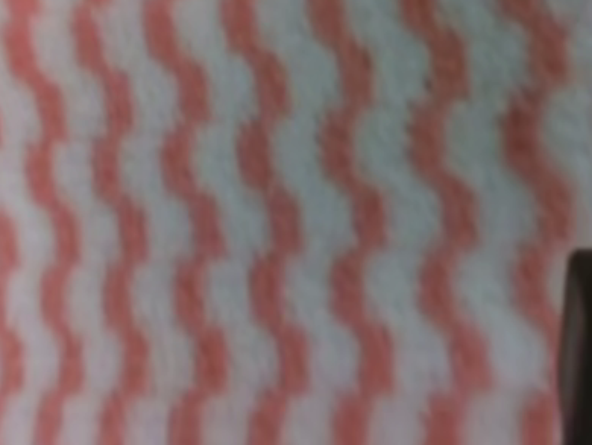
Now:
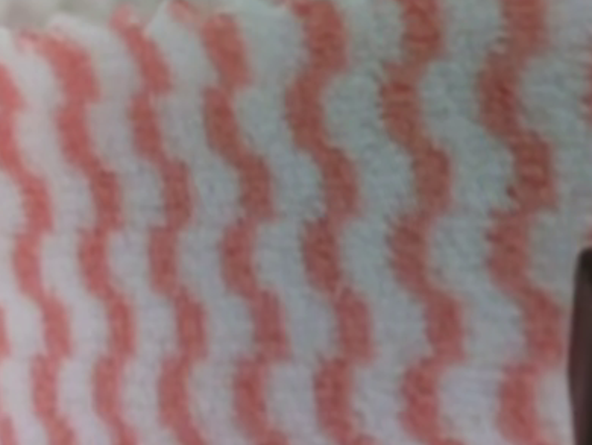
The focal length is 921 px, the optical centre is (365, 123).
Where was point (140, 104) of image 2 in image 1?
[81, 15]
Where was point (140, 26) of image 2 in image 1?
out of view
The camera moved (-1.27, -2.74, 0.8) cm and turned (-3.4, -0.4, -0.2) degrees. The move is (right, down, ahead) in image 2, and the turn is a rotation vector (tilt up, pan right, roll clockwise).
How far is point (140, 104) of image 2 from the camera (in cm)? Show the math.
In image 1: (81, 15)
Lens distortion: small
Without the rotation = (81, 15) rotated by (3.4, 0.4, 0.2) degrees = (86, -42)
Parallax in y = -42 - 104 = -146 px
Pixels from centre = -42 - 123 = -165 px
Depth = (focal length · move down - pixels from centre · move ahead) / parallax = (921 · (-2.74) - (-165) · 0.8) / (-146) = (-2523.54 - (-132)) / (-146) = -2391.54 / (-146) = 16.4 cm
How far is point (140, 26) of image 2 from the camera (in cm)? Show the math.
In image 1: out of view, so can't triangulate
Estimated depth ≈ 16.0 cm
